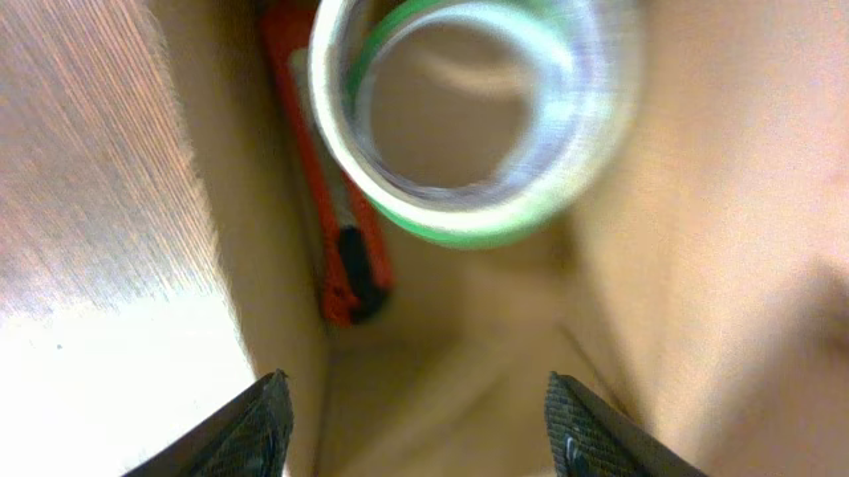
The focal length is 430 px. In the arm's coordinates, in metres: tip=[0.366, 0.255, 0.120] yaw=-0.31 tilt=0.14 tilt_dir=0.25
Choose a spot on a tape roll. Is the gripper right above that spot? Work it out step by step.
Tape roll: at (573, 37)
Going straight down, the gripper lands at: (390, 218)
Offset right in the picture ≈ 0.060 m
Offset up in the picture ≈ 0.079 m
Picture right, in the arm's axes = (cos(yaw), sin(yaw)) = (cos(-0.31), sin(-0.31)) = (0.952, -0.305)
Picture up, in the arm's axes = (-sin(yaw), cos(yaw)) = (0.305, 0.952)
Move = offset right × picture right + offset up × picture up = 0.060 × (0.952, -0.305) + 0.079 × (0.305, 0.952) = (0.081, 0.057) m
New position = tip + move = (0.366, 0.255) + (0.081, 0.057) = (0.447, 0.312) m
Distance to move = √(0.081² + 0.057²) = 0.099 m
Lined up (within 0.02 m)? 0.099 ≥ 0.02, so no
